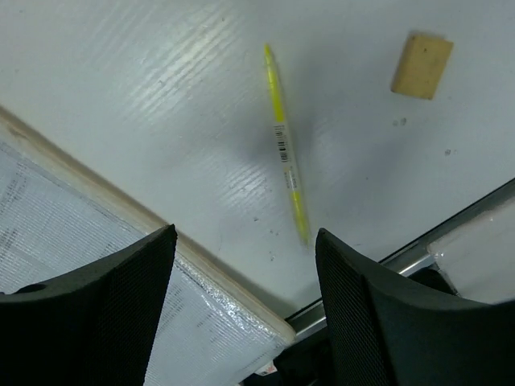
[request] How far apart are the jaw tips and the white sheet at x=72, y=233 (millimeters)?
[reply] 161 mm
